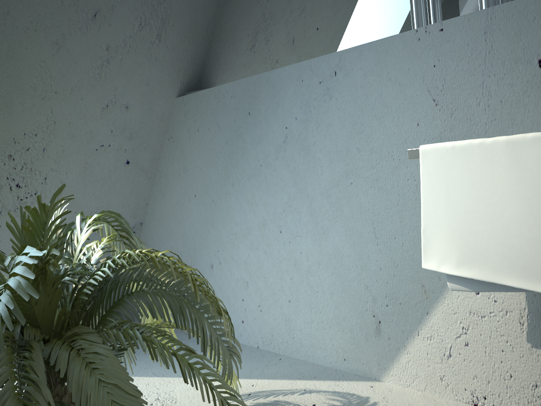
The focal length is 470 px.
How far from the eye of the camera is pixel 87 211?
2.35 metres

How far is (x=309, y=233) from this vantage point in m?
1.88

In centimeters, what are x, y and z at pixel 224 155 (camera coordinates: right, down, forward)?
(-21, -22, 214)

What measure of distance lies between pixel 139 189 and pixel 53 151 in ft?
1.85

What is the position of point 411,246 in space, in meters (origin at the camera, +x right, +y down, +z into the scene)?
(0.48, 0.15, 1.59)

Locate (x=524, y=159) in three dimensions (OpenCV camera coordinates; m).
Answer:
(0.61, -0.10, 1.13)

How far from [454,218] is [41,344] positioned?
108cm

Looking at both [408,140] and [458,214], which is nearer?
[458,214]

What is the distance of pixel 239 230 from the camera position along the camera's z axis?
216cm

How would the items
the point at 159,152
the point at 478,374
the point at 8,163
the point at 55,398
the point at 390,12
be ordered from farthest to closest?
the point at 159,152 → the point at 8,163 → the point at 390,12 → the point at 478,374 → the point at 55,398

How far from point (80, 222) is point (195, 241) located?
23.0 inches

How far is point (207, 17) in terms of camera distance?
2153mm

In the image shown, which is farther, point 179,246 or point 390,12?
point 179,246

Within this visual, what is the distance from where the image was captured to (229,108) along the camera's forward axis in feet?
6.79

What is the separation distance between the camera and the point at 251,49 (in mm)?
2084

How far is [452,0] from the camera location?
1.48 meters

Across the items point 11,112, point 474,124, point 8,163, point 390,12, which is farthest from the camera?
point 8,163

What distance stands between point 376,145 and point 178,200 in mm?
1194

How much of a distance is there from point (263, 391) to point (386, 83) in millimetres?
1219

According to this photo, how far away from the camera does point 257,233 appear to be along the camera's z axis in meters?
2.08

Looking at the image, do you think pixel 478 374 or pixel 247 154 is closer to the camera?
pixel 478 374

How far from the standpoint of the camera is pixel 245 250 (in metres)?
2.15

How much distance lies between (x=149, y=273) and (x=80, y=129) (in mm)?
1047
